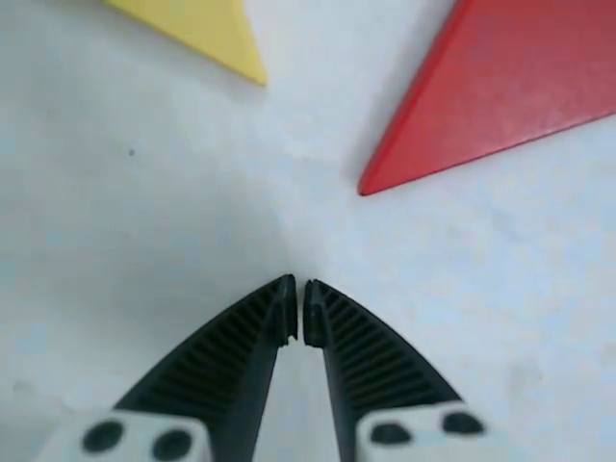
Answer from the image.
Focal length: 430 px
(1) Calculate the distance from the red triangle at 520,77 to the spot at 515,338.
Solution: 7.6 centimeters
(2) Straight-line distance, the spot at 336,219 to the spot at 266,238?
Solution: 2.0 centimeters
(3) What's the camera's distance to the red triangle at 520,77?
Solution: 9.7 centimeters
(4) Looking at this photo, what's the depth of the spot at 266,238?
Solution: 11.8 centimeters
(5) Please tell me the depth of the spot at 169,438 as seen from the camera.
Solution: 7.2 centimeters
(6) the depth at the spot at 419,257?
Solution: 12.1 centimeters
